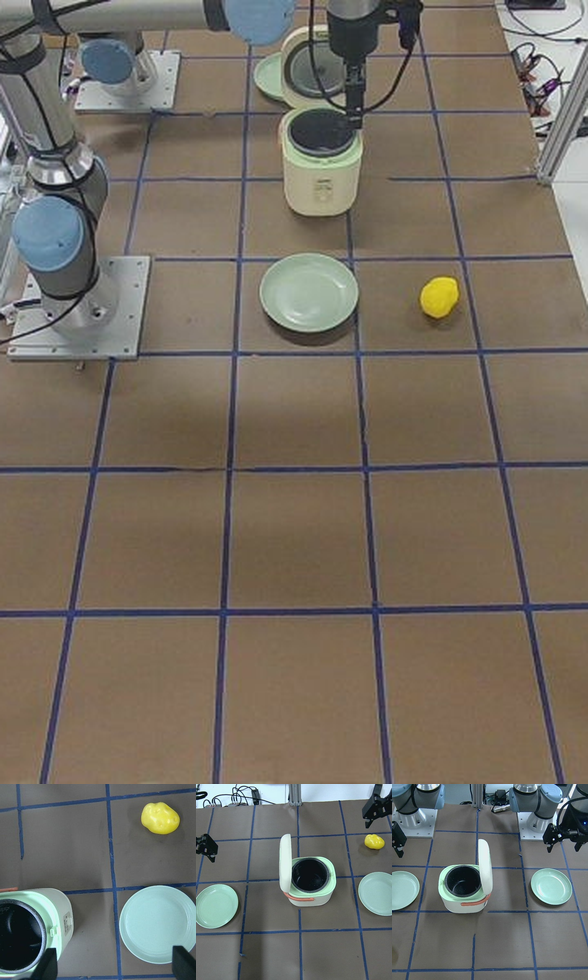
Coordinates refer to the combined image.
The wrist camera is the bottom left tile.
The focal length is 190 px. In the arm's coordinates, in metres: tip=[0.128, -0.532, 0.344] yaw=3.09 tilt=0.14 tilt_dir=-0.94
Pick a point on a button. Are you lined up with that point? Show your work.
Button: pixel (70, 920)
Where the gripper would land: (115, 905)
Gap right in the picture ≈ -0.106 m
Gap up in the picture ≈ -0.027 m
Picture right, in the arm's axes = (cos(yaw), sin(yaw)) = (cos(3.09), sin(3.09)) = (-0.999, 0.052)
Picture up, in the arm's axes = (-sin(yaw), cos(yaw)) = (-0.052, -0.999)
Move = gap right × picture right + gap up × picture up = -0.106 × (-0.999, 0.052) + (-0.027) × (-0.052, -0.999) = (0.107, 0.021) m
Target = tip + move = (0.128, -0.532) + (0.107, 0.021) = (0.235, -0.511) m
Distance to move = √(0.107² + 0.021²) = 0.109 m
Lined up (within 0.02 m)? 0.109 ≥ 0.02, so no
